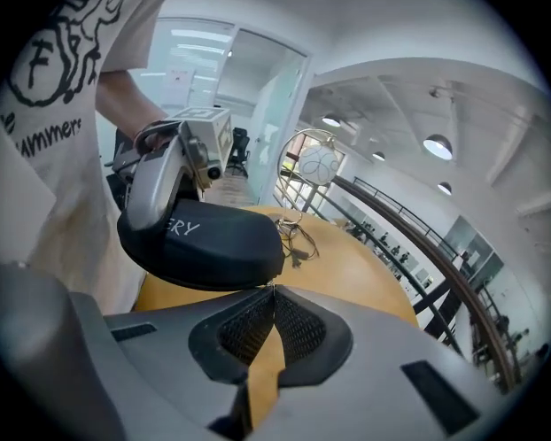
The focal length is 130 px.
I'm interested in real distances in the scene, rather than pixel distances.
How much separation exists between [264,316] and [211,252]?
54 mm

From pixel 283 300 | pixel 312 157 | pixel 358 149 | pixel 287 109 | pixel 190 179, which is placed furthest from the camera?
pixel 358 149

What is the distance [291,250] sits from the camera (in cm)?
46.4

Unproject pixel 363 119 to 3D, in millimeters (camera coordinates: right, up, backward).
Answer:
(2889, 3294, -3303)

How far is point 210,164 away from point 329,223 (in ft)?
2.467

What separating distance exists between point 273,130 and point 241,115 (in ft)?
7.600

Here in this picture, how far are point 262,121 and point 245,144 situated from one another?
81.6 cm

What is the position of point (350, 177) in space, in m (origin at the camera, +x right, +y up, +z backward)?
(3.391, 1.949, -5.465)

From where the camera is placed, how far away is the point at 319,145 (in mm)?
377

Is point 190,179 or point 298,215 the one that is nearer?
point 190,179

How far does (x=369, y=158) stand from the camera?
4.294 meters

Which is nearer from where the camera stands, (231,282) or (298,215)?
(231,282)

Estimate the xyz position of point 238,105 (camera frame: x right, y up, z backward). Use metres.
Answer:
(-1.019, 3.214, -2.994)

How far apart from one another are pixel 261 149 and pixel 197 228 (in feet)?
8.222

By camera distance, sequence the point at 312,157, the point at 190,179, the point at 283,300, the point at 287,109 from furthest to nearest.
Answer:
1. the point at 287,109
2. the point at 312,157
3. the point at 190,179
4. the point at 283,300

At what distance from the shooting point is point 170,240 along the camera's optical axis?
0.083 metres

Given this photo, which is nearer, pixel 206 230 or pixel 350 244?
pixel 206 230

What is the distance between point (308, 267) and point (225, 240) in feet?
1.304

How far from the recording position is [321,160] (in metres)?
0.366

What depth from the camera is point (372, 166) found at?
15.427ft

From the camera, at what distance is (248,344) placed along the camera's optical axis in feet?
0.189

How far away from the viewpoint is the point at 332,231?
2.307 feet

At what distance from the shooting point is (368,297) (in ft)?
1.287
